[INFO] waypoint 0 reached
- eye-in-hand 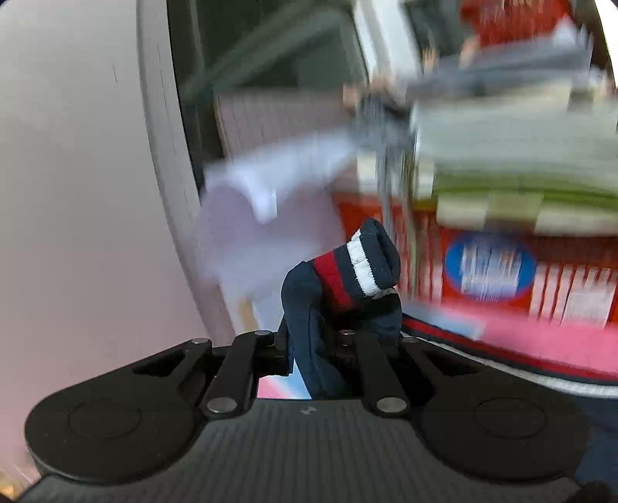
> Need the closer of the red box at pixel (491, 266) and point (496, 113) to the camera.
Point (496, 113)
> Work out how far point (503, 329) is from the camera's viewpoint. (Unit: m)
0.241 m
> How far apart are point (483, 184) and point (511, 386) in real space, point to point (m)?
0.193 m
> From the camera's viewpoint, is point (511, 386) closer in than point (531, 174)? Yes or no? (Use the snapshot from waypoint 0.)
Yes
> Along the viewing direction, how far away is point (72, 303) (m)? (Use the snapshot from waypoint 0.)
0.177 m
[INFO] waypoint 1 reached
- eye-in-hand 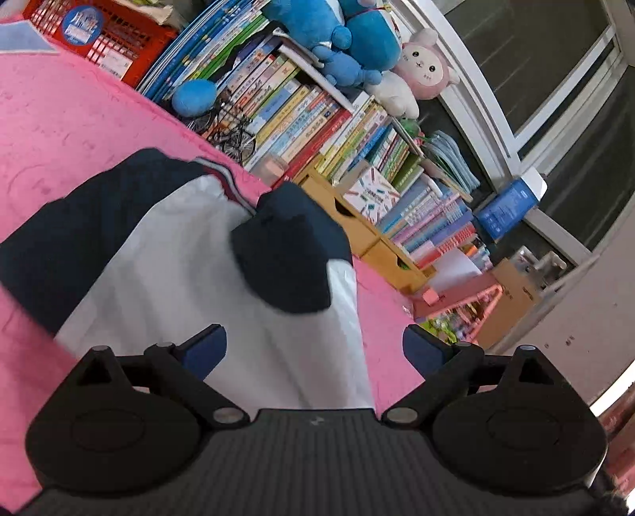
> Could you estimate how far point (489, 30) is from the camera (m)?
0.664 m
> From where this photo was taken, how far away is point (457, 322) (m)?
0.693 m
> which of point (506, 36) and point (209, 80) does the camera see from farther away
Point (506, 36)
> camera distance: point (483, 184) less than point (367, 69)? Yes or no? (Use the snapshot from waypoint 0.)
Yes
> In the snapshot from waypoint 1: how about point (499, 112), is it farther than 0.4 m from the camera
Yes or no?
Yes
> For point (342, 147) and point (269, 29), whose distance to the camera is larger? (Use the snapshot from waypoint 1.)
Point (342, 147)
